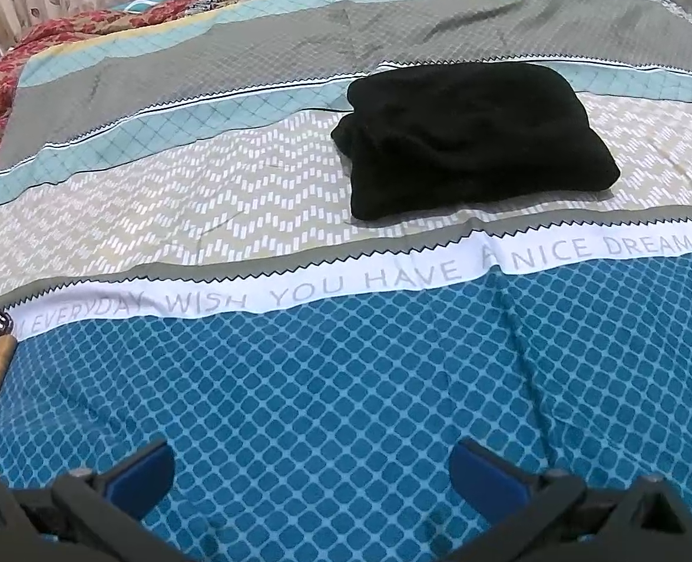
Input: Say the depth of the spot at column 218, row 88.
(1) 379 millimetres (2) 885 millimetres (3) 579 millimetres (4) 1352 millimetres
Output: 3
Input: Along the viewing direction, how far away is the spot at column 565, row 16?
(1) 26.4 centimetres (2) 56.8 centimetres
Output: 2
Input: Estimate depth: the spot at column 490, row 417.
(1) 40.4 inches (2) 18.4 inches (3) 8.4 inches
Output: 3
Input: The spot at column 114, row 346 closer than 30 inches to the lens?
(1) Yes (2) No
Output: 1
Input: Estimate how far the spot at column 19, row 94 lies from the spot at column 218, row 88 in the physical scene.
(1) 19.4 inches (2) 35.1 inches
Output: 1
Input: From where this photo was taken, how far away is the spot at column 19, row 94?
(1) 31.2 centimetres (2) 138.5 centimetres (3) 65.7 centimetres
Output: 3
